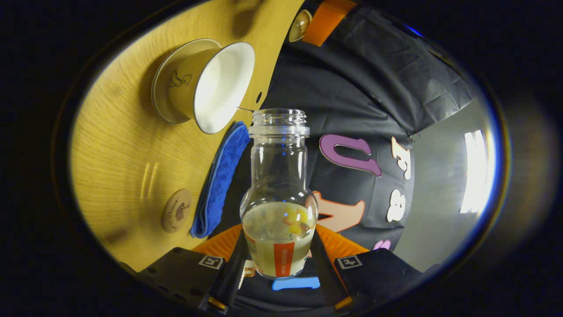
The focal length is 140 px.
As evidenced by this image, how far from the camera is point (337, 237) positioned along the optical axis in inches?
3.86

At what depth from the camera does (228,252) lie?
0.077 m

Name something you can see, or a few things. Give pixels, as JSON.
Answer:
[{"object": "water bottle", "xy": [279, 194]}, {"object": "round coaster", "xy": [176, 210]}]

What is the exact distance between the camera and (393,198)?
2.157 ft

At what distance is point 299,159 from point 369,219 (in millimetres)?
723

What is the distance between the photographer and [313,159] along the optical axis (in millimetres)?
591

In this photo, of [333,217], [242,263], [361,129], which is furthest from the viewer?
[361,129]

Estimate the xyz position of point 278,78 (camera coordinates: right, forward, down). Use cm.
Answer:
(-1.7, 57.9, -47.0)

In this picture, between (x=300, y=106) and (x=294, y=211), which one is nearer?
(x=294, y=211)

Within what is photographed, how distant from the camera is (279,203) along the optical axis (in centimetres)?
8.7

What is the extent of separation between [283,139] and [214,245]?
0.338ft

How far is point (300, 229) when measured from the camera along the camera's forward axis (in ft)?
0.279

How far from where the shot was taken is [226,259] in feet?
0.219

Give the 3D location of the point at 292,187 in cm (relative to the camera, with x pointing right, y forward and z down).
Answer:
(0.7, 9.1, 1.8)

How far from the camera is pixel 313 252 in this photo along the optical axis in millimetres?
96

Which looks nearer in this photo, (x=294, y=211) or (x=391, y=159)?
(x=294, y=211)

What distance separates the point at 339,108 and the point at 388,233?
35.20 inches

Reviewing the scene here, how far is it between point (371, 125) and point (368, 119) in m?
0.045
